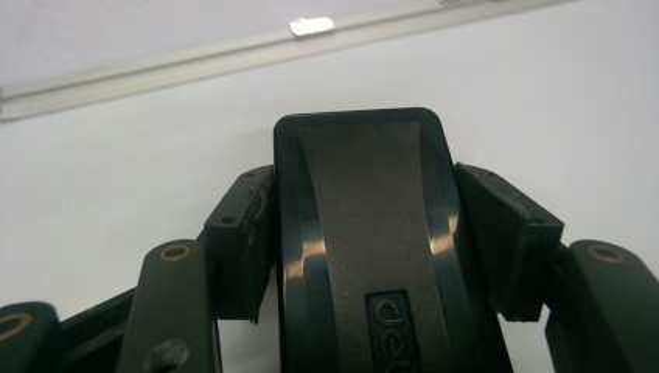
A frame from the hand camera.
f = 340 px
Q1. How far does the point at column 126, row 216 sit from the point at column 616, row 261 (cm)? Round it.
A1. 14 centimetres

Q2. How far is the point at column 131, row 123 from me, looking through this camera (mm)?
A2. 135 millimetres

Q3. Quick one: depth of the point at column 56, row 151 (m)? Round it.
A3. 0.13 metres

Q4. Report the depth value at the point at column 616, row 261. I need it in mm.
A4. 60 millimetres

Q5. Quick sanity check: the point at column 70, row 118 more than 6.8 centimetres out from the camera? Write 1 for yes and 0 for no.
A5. 1

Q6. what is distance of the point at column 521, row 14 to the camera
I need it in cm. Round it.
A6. 17 centimetres

